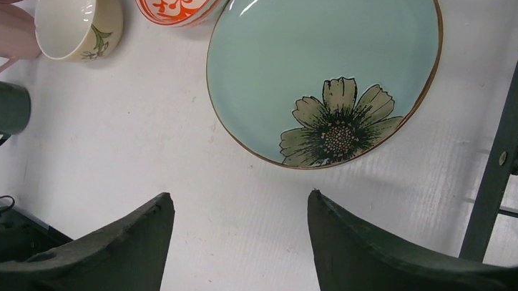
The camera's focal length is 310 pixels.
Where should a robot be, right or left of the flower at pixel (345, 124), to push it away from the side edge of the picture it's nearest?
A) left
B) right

B

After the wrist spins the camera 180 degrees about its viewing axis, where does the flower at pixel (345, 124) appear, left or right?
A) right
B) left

B

